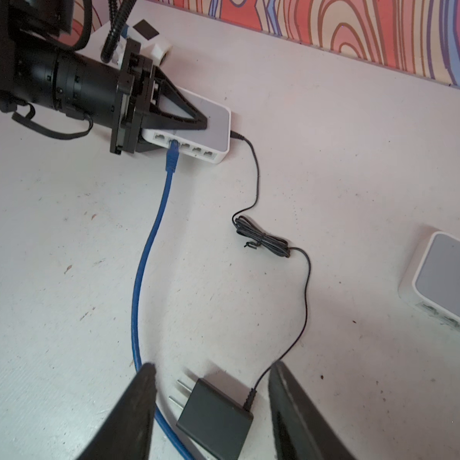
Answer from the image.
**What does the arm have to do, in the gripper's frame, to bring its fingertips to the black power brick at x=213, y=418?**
Measured from the fingertips in the tool frame, the black power brick at x=213, y=418 lies 0.6 centimetres right, 12.4 centimetres down and 5.5 centimetres forward.

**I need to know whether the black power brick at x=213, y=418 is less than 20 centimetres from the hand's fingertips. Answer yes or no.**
Yes

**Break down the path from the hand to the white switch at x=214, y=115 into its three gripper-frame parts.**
Head 1.2 centimetres right, 6.2 centimetres up and 28.2 centimetres forward.

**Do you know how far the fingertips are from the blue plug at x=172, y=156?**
Around 23.4 centimetres to the blue plug at x=172, y=156.

